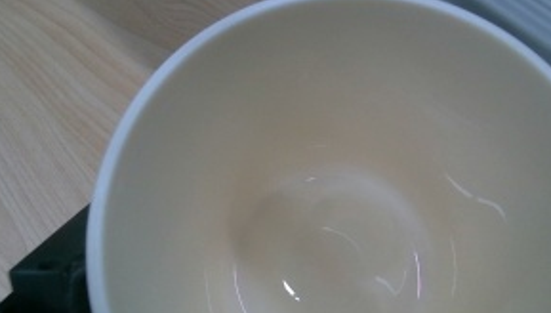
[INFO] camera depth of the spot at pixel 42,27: 27.1 centimeters.
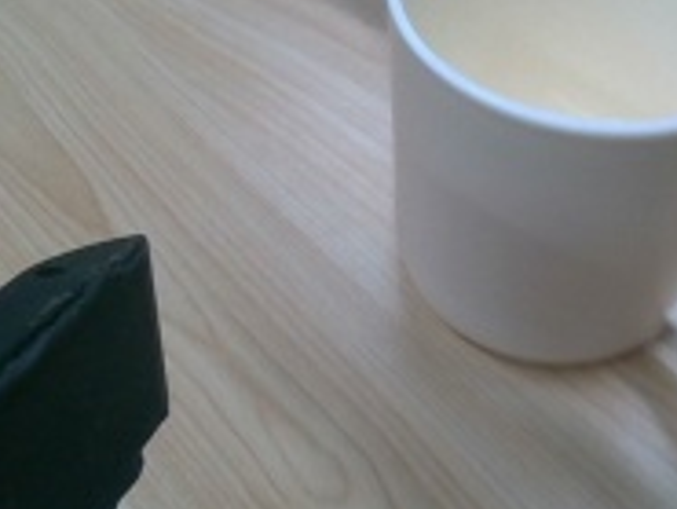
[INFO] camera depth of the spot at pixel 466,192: 15.6 centimeters.
